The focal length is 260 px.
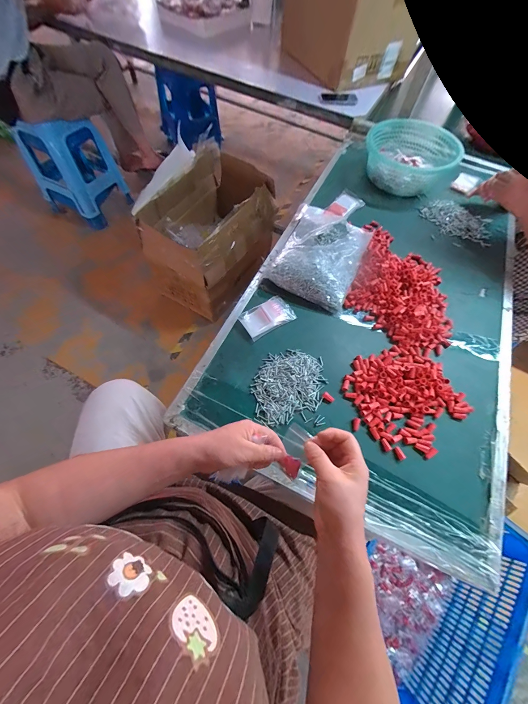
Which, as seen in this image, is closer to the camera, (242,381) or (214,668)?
(214,668)

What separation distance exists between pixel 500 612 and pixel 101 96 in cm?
267.6

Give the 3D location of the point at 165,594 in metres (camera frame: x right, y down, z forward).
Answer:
(-0.076, 0.187, 0.203)

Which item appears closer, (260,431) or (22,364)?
(260,431)

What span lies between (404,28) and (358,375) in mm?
1461

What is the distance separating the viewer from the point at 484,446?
1.629 ft

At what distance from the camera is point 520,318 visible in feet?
2.683

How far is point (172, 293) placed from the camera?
142.5 cm

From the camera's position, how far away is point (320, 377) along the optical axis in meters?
0.537

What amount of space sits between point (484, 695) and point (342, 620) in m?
0.871

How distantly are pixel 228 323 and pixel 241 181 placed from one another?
4.107ft

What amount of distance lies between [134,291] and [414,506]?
1.553m

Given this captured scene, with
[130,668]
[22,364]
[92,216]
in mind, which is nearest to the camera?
[130,668]

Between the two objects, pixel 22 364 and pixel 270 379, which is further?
pixel 22 364

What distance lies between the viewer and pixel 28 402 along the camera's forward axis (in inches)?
47.87

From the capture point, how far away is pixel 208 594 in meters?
0.225

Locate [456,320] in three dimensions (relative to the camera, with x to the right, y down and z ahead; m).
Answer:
(0.473, -0.076, 0.646)

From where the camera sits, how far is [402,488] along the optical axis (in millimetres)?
459

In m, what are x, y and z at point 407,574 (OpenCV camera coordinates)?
(0.509, 0.790, 0.933)

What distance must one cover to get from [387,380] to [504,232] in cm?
65.6

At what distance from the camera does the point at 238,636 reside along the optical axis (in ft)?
0.684

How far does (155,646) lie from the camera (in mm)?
170

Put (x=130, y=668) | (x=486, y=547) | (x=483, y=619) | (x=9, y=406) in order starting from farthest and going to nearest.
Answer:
(x=9, y=406), (x=483, y=619), (x=486, y=547), (x=130, y=668)
